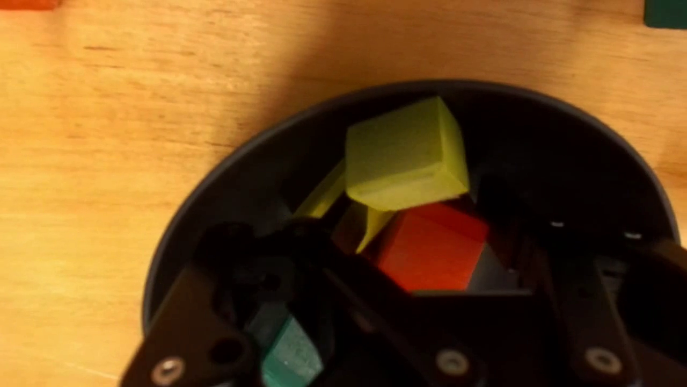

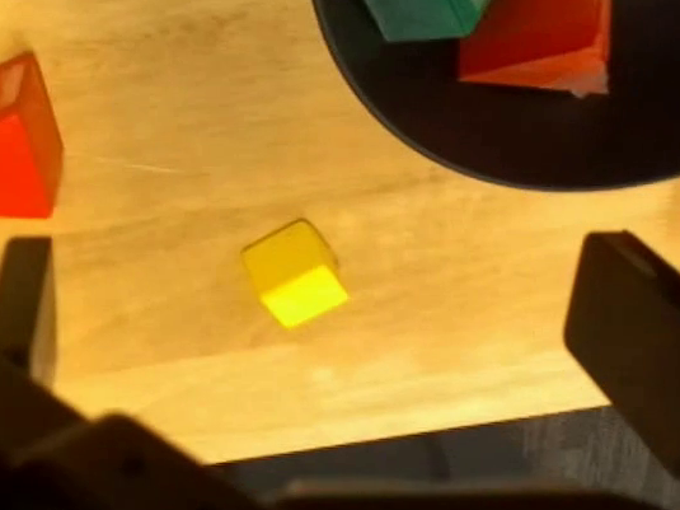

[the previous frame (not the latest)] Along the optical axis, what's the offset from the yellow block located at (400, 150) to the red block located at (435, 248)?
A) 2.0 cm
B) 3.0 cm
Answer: B)
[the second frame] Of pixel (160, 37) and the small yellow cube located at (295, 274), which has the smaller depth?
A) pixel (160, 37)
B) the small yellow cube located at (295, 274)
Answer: A)
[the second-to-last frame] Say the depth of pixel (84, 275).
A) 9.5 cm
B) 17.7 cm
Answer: B)
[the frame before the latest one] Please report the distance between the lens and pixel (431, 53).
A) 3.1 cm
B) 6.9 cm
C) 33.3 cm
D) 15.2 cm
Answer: D)
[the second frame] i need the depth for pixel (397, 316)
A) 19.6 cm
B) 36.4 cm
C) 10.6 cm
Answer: B)
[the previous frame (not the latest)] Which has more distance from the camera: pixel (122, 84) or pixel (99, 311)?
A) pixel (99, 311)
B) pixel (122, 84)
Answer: A)
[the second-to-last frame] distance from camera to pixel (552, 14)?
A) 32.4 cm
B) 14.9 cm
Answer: B)
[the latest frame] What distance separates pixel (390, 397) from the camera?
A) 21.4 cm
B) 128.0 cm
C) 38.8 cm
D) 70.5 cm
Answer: C)
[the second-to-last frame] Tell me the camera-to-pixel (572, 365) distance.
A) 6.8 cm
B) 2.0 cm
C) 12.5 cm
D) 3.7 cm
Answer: A)
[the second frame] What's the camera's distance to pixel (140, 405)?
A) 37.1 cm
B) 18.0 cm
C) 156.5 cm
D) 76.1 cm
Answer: A)
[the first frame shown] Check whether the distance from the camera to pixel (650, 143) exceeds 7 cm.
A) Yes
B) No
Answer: A)
